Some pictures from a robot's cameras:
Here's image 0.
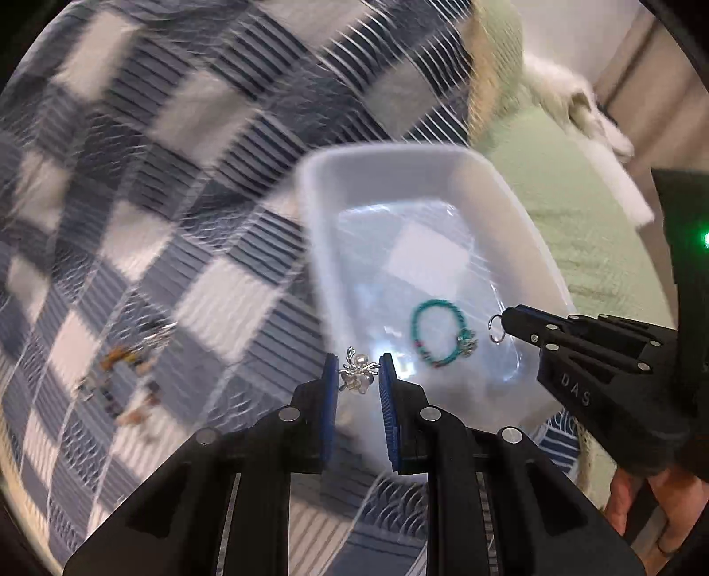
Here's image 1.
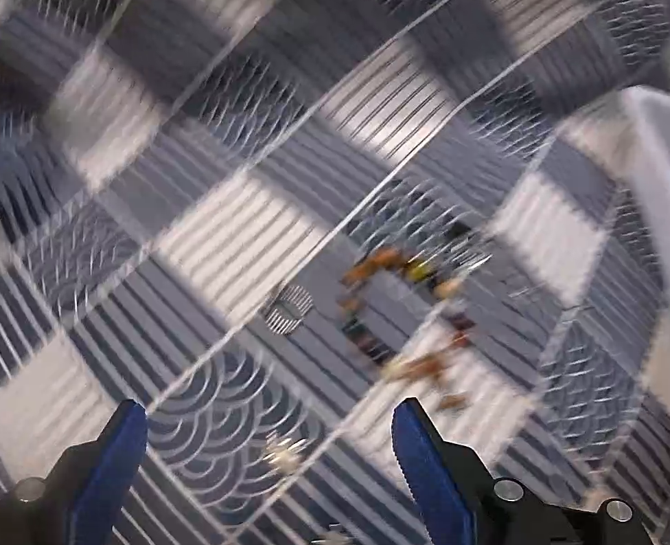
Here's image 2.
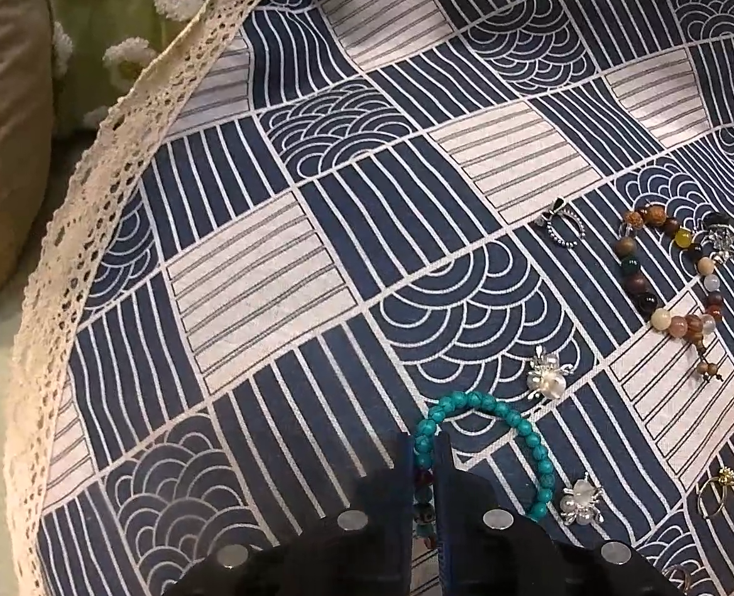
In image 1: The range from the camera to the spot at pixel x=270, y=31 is 24 centimetres.
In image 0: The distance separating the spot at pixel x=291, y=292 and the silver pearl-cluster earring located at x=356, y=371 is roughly 14 centimetres.
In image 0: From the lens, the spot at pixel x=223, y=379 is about 20 centimetres away.
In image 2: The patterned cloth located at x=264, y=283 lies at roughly 17 centimetres from the camera.
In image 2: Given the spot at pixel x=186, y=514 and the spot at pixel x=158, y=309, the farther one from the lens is the spot at pixel x=158, y=309.
